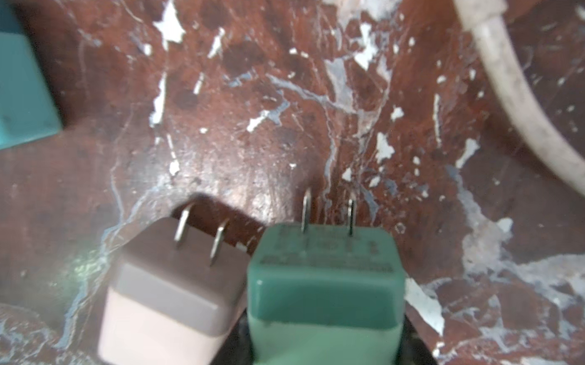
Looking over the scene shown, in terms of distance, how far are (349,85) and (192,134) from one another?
6.0cm

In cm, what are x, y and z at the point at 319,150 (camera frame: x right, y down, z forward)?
(1.0, -1.1, 10.0)

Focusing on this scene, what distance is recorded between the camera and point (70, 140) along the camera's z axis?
0.117 meters

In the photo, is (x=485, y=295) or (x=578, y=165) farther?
(x=485, y=295)

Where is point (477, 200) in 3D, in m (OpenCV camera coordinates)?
(0.066, 0.006, 0.094)

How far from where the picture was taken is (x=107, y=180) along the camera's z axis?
0.119 m

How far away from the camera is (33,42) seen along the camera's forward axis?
107 mm

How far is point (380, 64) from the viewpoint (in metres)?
0.087

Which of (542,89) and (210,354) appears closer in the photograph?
(542,89)

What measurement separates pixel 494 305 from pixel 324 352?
76mm

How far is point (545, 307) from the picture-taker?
10.2 centimetres

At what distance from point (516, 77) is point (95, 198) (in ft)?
0.500

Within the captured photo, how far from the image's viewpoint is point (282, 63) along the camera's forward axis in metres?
0.093

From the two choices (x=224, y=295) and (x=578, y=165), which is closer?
(x=578, y=165)

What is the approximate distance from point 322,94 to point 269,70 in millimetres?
20

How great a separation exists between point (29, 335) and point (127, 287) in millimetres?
100

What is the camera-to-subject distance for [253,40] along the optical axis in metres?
0.092

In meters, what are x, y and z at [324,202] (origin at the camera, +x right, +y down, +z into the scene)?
(0.012, 0.007, 0.105)

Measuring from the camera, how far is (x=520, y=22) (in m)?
0.076

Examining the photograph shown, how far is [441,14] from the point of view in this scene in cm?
7.9

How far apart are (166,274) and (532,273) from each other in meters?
0.128
